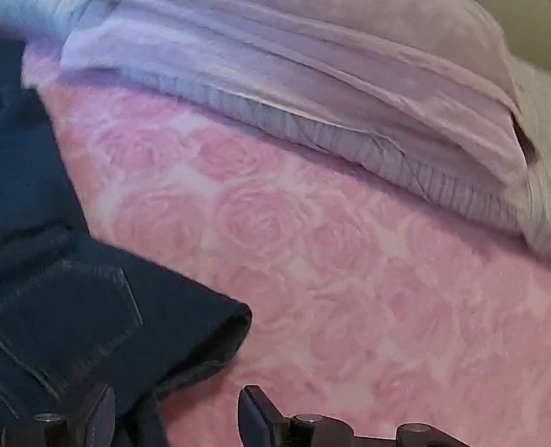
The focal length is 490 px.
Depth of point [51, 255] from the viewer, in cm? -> 47.6 centimetres.
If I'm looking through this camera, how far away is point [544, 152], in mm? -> 818 millimetres.
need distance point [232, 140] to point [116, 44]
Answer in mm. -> 243 millimetres.
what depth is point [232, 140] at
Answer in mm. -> 764 millimetres.
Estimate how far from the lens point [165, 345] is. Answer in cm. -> 42.4 centimetres.
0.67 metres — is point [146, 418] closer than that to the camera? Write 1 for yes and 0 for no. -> 1
